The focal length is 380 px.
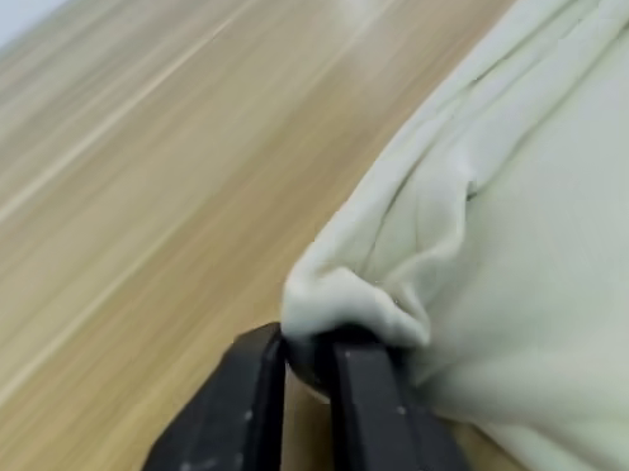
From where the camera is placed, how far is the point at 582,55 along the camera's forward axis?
0.139 meters

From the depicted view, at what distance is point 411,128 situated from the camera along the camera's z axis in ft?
0.433

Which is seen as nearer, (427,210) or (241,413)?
(241,413)

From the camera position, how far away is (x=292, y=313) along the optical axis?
3.10 inches

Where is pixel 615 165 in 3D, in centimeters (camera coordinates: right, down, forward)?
(8.3, -1.9, 11.3)

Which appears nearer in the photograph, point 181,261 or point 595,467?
point 595,467

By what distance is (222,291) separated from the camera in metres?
0.129

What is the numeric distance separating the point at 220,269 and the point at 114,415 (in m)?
0.058

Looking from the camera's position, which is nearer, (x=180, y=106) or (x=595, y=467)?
(x=595, y=467)

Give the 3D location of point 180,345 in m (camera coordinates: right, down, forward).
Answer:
(-0.044, 0.036, 0.121)

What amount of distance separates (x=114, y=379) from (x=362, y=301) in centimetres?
9.3

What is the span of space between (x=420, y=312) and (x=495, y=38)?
11.4 cm

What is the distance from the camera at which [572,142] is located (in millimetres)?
121

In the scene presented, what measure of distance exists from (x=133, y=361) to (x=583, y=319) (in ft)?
0.423

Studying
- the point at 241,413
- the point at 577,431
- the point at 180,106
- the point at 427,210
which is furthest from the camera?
the point at 180,106

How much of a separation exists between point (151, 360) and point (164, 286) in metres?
0.029

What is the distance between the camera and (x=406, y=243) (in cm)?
10.4

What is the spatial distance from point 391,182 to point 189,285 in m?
0.078

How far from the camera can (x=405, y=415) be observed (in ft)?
0.190

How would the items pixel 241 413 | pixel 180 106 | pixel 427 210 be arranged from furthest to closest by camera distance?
pixel 180 106 → pixel 427 210 → pixel 241 413

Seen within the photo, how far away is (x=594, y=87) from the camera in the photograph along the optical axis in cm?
13.2

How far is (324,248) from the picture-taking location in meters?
0.097

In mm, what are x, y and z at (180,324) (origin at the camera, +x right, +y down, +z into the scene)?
(-45, 30, 126)
